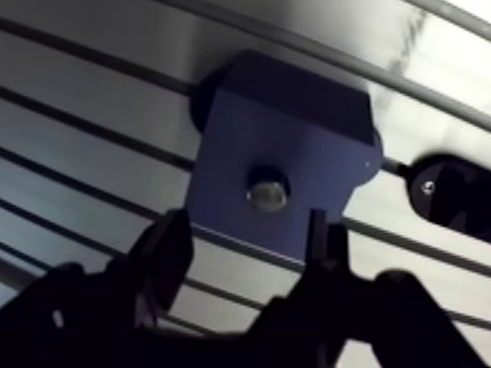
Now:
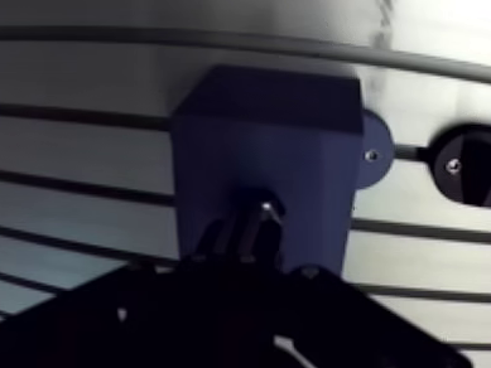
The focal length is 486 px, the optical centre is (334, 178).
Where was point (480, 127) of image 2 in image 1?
[458, 160]
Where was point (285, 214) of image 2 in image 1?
[289, 196]
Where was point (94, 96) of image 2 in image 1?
[124, 46]
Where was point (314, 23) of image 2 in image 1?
[345, 37]
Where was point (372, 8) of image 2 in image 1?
[398, 38]
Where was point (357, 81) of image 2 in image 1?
[368, 96]
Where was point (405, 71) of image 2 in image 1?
[409, 97]
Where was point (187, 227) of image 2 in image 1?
[198, 188]
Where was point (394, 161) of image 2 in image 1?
[379, 171]
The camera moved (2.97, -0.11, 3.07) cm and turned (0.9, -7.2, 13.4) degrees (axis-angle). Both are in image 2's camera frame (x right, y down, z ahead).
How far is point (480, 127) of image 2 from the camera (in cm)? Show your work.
In image 1: (458, 160)
Lens distortion: too large to triangulate
Depth by eye ≈ 24.6 cm
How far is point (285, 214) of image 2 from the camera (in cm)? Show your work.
In image 1: (289, 196)
Lens distortion: small
With the camera's turn undone = (289, 196) rotated by (-0.9, 7.2, -13.4) degrees = (356, 206)
Disparity in x = 356 - 285 = 71 px
Pixels from centre = 356 - 334 = 22 px
Depth = (focal length · move right - pixels from centre · move ahead) / disparity = (486 · 2.97 - 22 · 3.07) / 71 = (1443.42 - 67.54) / 71 = 1375.88 / 71 = 19.4 cm
